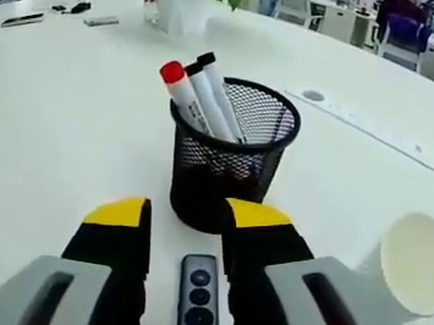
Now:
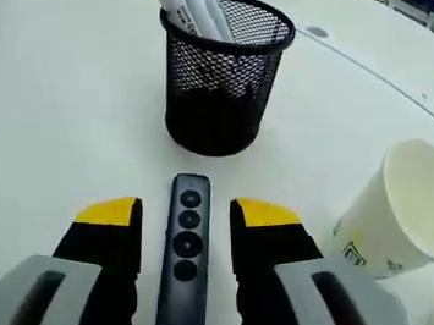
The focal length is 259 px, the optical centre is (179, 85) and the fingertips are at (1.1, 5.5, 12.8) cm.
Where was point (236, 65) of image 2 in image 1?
[245, 161]
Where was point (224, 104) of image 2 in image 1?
[231, 191]
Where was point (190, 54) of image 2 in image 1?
[200, 150]
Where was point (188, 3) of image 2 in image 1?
[198, 95]
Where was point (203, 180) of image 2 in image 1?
[211, 259]
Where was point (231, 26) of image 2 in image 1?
[237, 114]
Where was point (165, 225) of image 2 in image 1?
[177, 300]
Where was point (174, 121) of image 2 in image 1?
[180, 201]
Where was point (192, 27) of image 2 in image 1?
[202, 120]
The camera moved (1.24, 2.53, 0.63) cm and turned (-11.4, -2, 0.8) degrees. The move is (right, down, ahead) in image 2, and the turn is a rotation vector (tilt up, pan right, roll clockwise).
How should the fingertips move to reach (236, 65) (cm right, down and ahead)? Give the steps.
In image 1: (245, 161)
Lens distortion: too large to triangulate
Depth ≈ 13.8 cm
Right of the camera = (x − centre x) × depth / focal length = (236 − 179) × 13.8 / 259 = 3.0 cm
Down from the camera = (y − centre y) × depth / focal length = (65 − 85) × 13.8 / 259 = -1.1 cm
From the fingertips = (right, down, depth) − fingertips = (3.0, -1.1, 13.8) − (1.1, 5.5, 12.8) = (1.9, -6.6, 1.0) cm
Would closing now pinch that exact spot? no
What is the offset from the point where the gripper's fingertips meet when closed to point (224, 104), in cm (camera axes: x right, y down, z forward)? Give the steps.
In image 1: (231, 191)
Lens distortion: too large to triangulate
Depth ≈ 15.8 cm
Right of the camera = (x − centre x) × depth / focal length = (224 − 179) × 15.8 / 259 = 2.7 cm
Down from the camera = (y − centre y) × depth / focal length = (104 − 85) × 15.8 / 259 = 1.2 cm
From the fingertips = (right, down, depth) − fingertips = (2.7, 1.2, 15.8) − (1.1, 5.5, 12.8) = (1.6, -4.3, 3.0) cm
Would closing now pinch that exact spot? no
